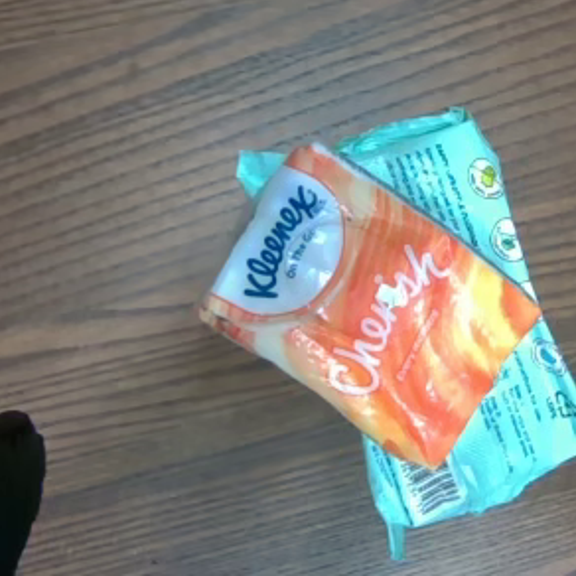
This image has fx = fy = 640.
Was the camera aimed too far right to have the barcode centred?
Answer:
no
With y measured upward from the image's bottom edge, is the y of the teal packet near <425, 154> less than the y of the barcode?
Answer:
no
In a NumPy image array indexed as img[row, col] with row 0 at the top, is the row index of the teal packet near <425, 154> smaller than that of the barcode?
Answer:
yes
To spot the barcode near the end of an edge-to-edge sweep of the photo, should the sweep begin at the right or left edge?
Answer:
left
